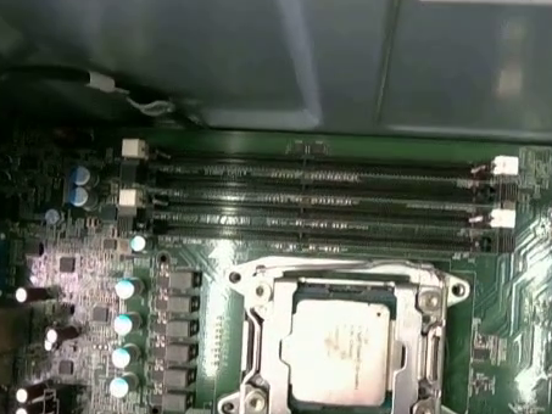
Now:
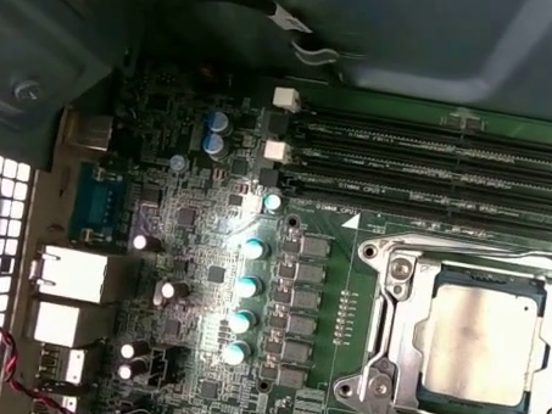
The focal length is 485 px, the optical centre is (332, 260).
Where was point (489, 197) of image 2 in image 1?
[338, 215]
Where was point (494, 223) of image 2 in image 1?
[346, 238]
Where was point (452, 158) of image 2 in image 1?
[298, 184]
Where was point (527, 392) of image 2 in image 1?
[389, 391]
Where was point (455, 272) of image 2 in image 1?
[313, 287]
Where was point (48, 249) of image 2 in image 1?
out of view
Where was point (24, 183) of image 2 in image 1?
out of view
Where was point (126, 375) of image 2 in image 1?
out of view
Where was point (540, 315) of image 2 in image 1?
[393, 319]
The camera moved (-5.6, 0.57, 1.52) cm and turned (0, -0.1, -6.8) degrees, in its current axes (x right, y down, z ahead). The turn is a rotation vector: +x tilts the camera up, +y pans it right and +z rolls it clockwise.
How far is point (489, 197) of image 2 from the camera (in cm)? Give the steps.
Match in image 1: (338, 215)
Lens distortion: small
With the camera's turn undone = (338, 215) rotated by (0, 0.1, 6.8) degrees = (344, 216)
Shift in x = 344 - 489 = -145 px
Pixels from centre = 344 - 332 = 12 px
Depth = (focal length * move right - pixels from centre * move ahead) / shift = (485 * (-5.6) - 12 * 1.52) / (-145) = (-2716 - 18.24) / (-145) = -2734.24 / (-145) = 18.9 cm
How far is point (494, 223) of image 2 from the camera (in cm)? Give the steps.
Match in image 1: (346, 238)
Lens distortion: small
With the camera's turn undone = (346, 238) rotated by (0, 0.1, 6.8) degrees = (349, 240)
Shift in x = 349 - 494 = -145 px
Pixels from centre = 349 - 332 = 17 px
Depth = (focal length * move right - pixels from centre * move ahead) / shift = (485 * (-5.6) - 17 * 1.52) / (-145) = (-2716 - 25.84) / (-145) = -2741.84 / (-145) = 18.9 cm
